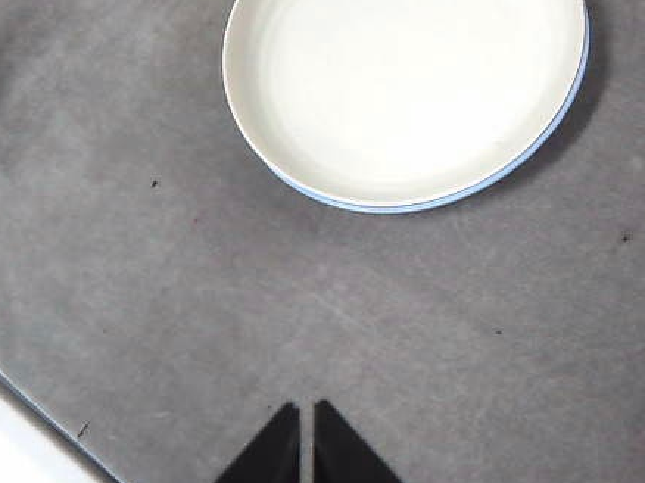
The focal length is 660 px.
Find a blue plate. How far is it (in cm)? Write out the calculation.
Location: (564, 106)
Opposite edges: (221, 64), (586, 64)
Size in pixels = 586 - 221 = 365 px
Physical size ≈ 20.5 cm
Depth = focal length × physical size / size in pixels = 660 × 20.5 / 365 = 37.1 cm
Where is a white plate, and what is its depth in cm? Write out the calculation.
Location: (402, 53)
Opposite edges: (221, 63), (585, 63)
Size in pixels = 585 - 221 = 364 px
Physical size ≈ 20.4 cm
Depth = focal length × physical size / size in pixels = 660 × 20.4 / 364 = 37.0 cm
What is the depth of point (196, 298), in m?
0.39
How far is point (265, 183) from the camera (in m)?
0.41
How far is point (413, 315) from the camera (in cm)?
35.3
